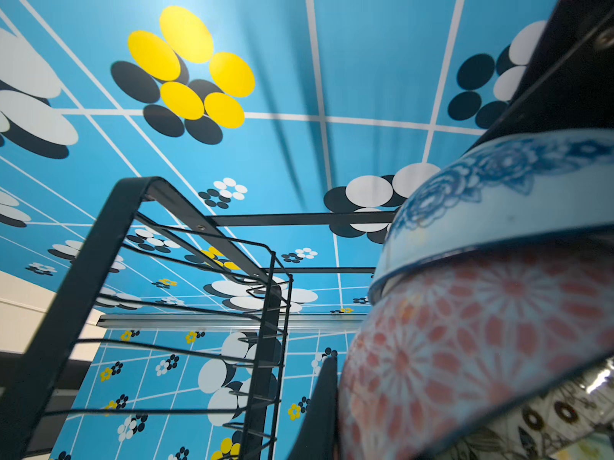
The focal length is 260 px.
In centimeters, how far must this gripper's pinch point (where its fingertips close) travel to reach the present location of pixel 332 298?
54.4

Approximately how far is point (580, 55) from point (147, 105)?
28.4 cm

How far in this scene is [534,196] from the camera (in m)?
0.052

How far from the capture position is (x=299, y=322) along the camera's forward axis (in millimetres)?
747

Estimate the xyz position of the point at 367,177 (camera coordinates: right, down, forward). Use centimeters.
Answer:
(6.9, -5.4, 27.7)

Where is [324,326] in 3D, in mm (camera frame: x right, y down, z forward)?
(57, 256, 734)

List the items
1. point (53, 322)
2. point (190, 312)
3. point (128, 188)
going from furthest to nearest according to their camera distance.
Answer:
point (190, 312) > point (128, 188) > point (53, 322)

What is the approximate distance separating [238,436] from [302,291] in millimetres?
387

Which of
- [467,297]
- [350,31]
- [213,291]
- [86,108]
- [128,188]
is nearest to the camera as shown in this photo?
[467,297]

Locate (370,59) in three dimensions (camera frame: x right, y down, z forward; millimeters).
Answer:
(46, -114, 178)

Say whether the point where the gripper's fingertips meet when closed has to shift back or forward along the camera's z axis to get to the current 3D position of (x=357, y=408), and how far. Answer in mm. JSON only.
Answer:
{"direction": "back", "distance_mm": 31}

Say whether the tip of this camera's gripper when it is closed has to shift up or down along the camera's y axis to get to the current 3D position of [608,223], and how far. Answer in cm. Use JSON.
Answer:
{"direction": "up", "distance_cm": 5.0}

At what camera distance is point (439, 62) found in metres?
0.172

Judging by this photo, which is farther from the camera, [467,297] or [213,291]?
[213,291]

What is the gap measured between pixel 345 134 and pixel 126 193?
0.172 m

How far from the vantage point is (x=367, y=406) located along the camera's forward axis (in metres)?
0.062

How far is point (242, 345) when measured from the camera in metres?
0.777

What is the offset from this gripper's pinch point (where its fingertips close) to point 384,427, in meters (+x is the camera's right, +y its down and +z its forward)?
(0.006, -0.008, -0.038)

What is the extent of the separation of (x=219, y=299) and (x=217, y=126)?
21.41 inches

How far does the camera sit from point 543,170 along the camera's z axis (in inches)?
2.14

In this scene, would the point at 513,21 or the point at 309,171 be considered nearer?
the point at 513,21

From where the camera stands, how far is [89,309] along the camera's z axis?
0.359 feet

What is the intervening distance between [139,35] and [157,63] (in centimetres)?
1.8

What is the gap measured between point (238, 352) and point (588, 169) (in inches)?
32.89

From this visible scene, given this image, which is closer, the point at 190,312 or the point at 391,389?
the point at 391,389

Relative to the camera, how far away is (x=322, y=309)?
0.708 meters

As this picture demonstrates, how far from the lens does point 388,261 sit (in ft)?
0.272
